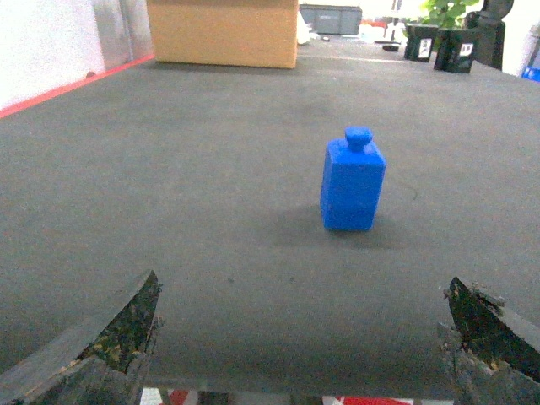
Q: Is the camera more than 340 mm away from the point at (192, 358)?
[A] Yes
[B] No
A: B
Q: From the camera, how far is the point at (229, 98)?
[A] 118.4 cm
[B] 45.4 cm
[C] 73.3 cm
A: C
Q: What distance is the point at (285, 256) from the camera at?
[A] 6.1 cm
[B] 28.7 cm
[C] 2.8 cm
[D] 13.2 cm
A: B
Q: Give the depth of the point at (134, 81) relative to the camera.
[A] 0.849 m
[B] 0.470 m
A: A
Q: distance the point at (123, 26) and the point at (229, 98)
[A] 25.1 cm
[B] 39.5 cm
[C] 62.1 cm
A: C
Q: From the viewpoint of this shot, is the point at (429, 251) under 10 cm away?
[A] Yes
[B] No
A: B
